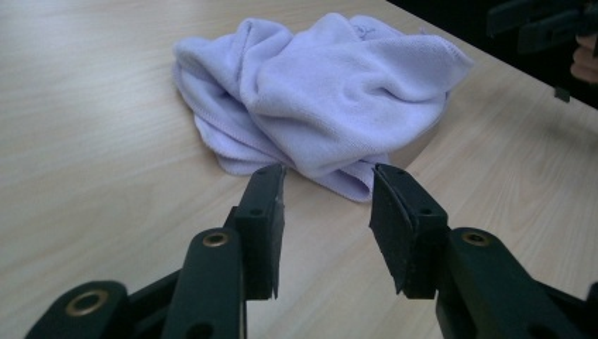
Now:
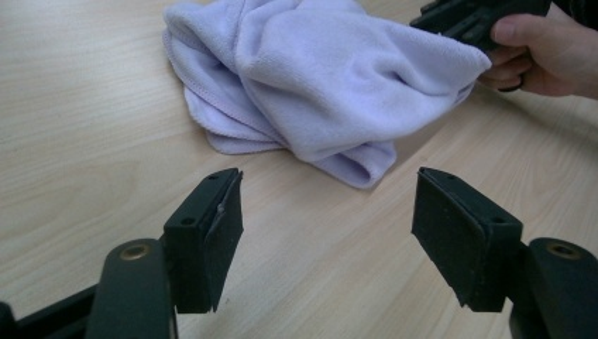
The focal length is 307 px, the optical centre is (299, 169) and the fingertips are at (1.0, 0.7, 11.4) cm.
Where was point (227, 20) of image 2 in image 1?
[233, 54]
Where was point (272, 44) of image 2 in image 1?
[268, 86]
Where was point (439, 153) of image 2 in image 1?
[431, 167]
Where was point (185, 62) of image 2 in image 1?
[195, 92]
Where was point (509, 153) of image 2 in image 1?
[498, 163]
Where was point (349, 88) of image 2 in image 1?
[342, 111]
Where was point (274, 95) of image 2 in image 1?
[277, 122]
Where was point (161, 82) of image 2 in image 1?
[171, 110]
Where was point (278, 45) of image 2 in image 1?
[273, 87]
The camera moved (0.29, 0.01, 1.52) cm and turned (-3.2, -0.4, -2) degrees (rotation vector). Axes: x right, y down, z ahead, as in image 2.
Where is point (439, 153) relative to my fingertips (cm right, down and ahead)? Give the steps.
Match in image 1: (431, 167)
Lens distortion: small
With the camera's turn undone = (431, 167) rotated by (3.2, 0.4, 2) degrees = (434, 154)
Disparity in x = 434 - 439 = -5 px, too small to triangulate
Estimated depth ≈ 25.1 cm
Right of the camera = (x - centre x) * depth / focal length = (439 - 299) * 25.1 / 307 = 11.4 cm
Down from the camera = (y - centre y) * depth / focal length = (153 - 169) * 25.1 / 307 = -1.3 cm
From the fingertips = (right, down, depth) - fingertips = (11.4, -1.3, 25.1) - (1.0, 0.7, 11.4) = (10.4, -2.0, 13.7) cm
Would the fingertips close on that exact spot? no
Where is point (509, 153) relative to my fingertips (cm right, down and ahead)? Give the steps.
Match in image 1: (498, 163)
Lens distortion: small
With the camera's turn undone = (498, 163) rotated by (3.2, 0.4, 2) degrees = (502, 153)
Disparity in x = 502 - 509 = -7 px, too small to triangulate
Estimated depth ≈ 28.0 cm
Right of the camera ≈ 19.4 cm
Down from the camera ≈ -1.5 cm
From the fingertips = (right, down, depth) - fingertips = (19.4, -1.5, 28.0) - (1.0, 0.7, 11.4) = (18.4, -2.2, 16.6) cm
Would the fingertips close on that exact spot? no
